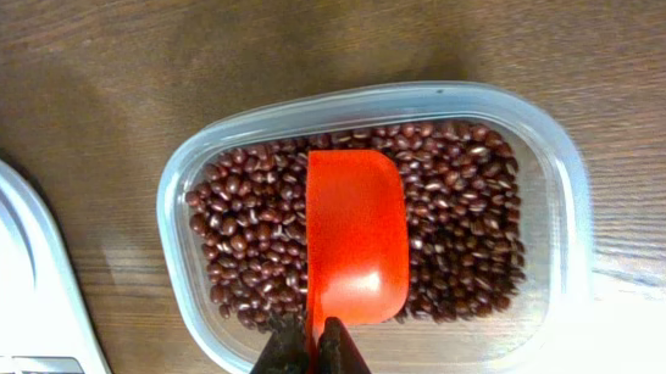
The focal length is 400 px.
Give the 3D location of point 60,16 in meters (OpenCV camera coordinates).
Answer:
(-0.168, -0.106, 0.237)

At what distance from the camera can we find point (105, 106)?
0.244 m

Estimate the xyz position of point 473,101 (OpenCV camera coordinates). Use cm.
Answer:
(4.5, -2.7, 12.8)

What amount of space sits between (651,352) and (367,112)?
19.8 cm

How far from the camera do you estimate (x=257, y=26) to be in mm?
210

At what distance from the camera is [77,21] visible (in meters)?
0.235

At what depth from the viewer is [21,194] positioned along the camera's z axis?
0.252 m

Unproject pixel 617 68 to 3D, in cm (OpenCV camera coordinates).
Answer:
(12.6, -5.2, 17.9)

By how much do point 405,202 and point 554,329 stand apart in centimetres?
7.5

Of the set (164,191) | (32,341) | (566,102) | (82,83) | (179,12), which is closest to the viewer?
(164,191)

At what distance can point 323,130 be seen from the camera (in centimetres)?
14.8

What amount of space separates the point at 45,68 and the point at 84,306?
17.2cm

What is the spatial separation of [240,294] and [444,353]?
0.127 m

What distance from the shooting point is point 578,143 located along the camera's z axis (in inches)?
7.45

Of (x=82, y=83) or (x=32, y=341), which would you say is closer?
(x=82, y=83)

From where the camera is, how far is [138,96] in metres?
0.237

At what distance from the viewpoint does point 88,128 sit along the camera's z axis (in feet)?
0.823

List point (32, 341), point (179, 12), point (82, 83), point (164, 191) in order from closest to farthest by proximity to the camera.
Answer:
1. point (164, 191)
2. point (179, 12)
3. point (82, 83)
4. point (32, 341)

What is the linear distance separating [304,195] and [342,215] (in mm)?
68

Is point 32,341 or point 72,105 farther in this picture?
point 32,341

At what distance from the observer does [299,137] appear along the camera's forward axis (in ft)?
0.539

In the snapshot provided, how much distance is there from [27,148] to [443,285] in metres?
0.286

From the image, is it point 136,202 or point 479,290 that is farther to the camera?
point 136,202
